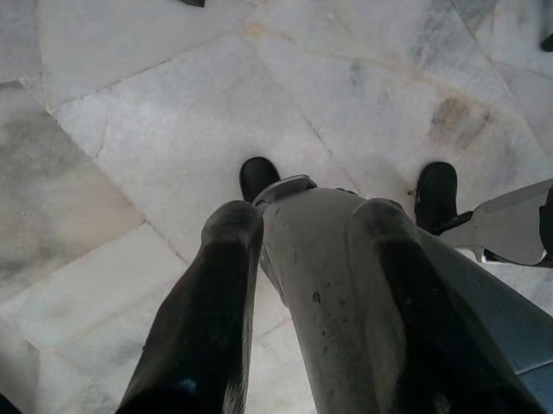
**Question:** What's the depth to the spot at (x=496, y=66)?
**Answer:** 59.6 centimeters

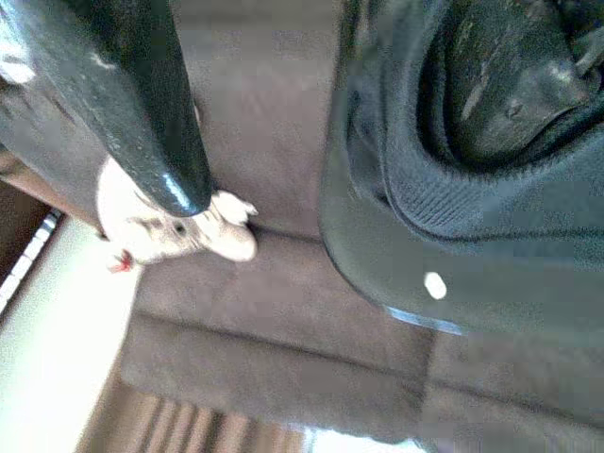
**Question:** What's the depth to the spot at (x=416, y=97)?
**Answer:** 7.2 centimeters

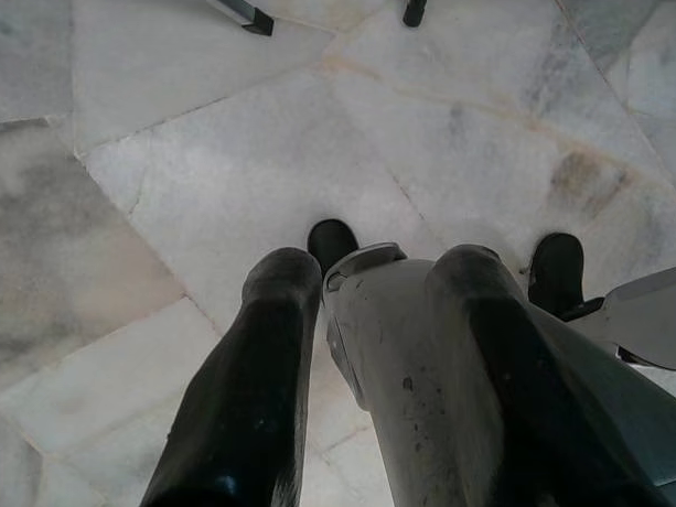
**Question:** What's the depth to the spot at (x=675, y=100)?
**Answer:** 60.3 centimeters

